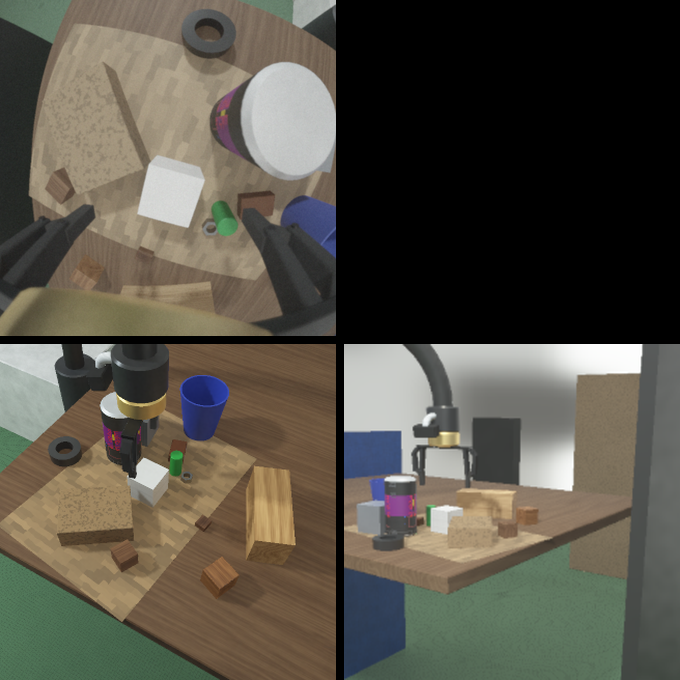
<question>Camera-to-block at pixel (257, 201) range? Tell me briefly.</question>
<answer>It's 19.5 cm away.</answer>
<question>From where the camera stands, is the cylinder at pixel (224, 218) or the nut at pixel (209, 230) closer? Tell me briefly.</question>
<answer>The cylinder is in front.</answer>
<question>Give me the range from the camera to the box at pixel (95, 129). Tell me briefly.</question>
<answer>16.9 cm, roughly.</answer>
